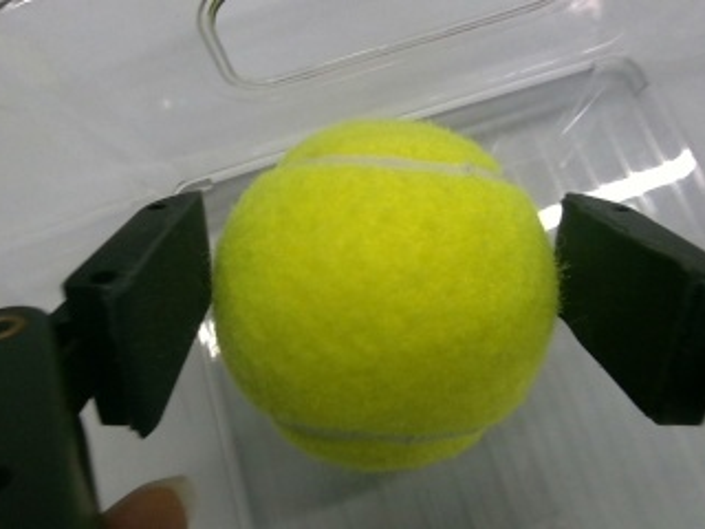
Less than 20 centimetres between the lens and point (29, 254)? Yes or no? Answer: Yes
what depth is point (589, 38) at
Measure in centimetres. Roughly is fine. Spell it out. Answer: Fifteen centimetres
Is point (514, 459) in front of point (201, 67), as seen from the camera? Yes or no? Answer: Yes
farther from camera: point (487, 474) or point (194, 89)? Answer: Point (194, 89)
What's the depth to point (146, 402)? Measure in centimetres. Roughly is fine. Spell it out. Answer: Seven centimetres
